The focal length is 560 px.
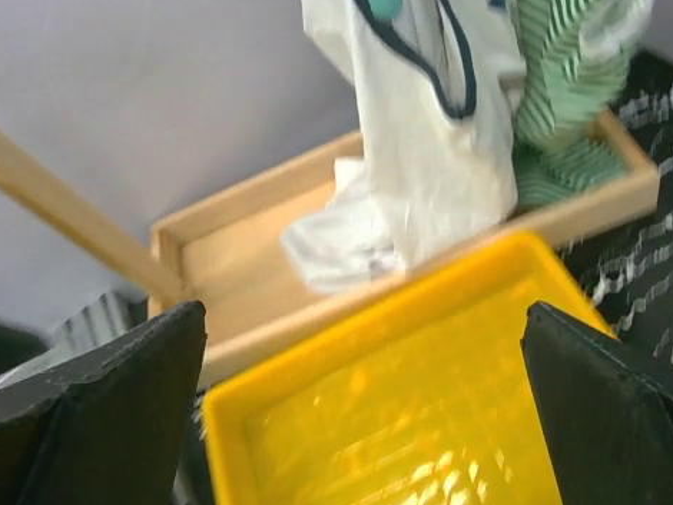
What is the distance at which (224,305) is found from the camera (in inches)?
27.63

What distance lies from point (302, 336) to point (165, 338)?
0.481 metres

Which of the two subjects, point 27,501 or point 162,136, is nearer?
point 27,501

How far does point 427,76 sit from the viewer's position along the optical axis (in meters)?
0.427

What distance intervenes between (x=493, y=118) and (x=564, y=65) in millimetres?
69

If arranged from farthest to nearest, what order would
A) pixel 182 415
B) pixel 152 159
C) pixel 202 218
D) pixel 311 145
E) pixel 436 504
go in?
1. pixel 311 145
2. pixel 202 218
3. pixel 152 159
4. pixel 436 504
5. pixel 182 415

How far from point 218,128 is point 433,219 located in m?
0.331

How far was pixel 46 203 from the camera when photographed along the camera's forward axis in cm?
52.3

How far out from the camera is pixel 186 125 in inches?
27.55

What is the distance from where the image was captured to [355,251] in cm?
62.2

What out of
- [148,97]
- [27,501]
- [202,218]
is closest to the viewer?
[27,501]

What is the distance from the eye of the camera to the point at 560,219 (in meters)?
0.541

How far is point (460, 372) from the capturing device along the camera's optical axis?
21.56 inches

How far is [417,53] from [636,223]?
1.020 ft

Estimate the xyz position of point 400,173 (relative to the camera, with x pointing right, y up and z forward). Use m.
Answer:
(0.058, 0.072, 0.509)

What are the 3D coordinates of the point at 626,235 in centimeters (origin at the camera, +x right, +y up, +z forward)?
(29.7, 1.8, 55.8)

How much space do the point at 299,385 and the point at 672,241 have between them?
403mm

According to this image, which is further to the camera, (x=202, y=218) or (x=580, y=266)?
(x=202, y=218)

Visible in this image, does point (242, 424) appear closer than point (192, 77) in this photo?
Yes

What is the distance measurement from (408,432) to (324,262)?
0.206 meters

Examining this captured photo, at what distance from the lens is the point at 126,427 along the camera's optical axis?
0.105 meters

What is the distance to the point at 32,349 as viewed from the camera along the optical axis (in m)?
0.362

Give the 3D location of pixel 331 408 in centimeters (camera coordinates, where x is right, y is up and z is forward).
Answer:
(-0.5, -16.0, 57.9)
